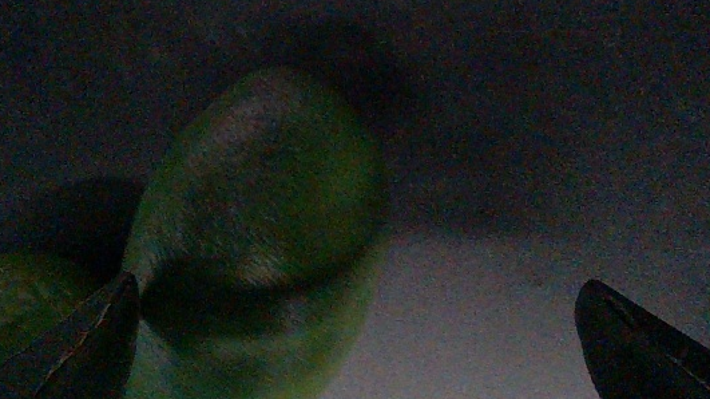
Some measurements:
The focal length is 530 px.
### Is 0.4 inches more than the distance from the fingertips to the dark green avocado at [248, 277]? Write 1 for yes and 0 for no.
0

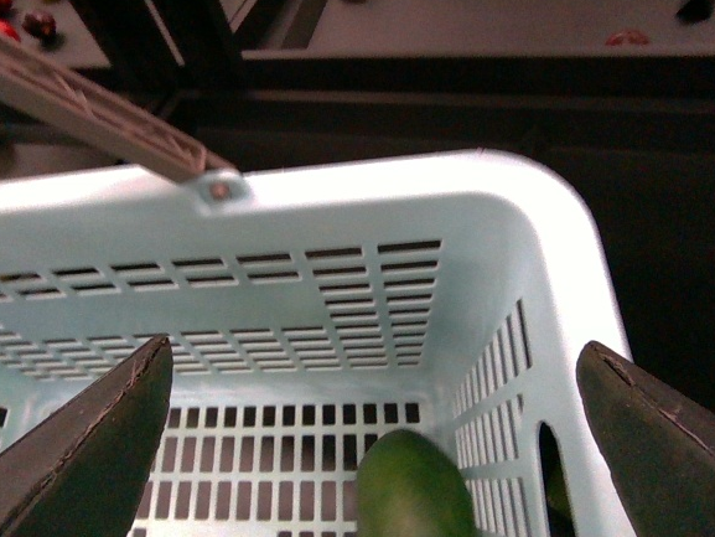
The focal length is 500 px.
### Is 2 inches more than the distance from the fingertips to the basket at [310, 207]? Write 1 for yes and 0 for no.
0

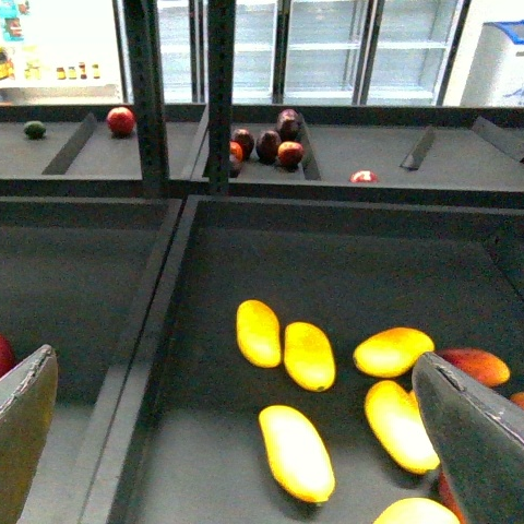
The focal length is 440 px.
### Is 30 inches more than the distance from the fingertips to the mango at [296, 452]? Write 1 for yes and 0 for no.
1

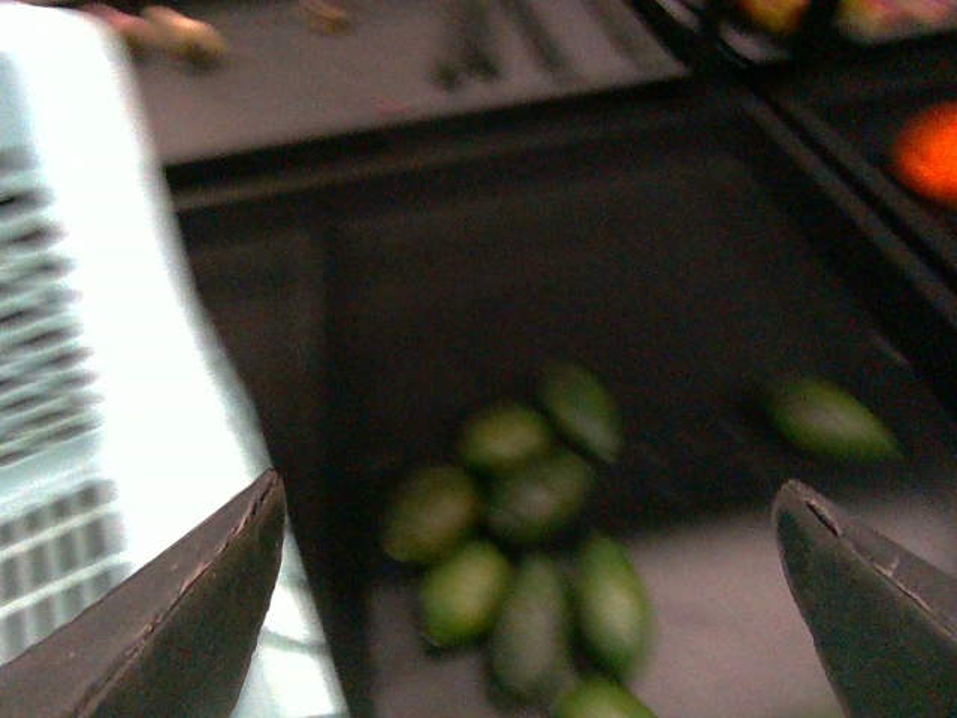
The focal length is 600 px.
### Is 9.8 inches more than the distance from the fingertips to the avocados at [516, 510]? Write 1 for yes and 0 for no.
0

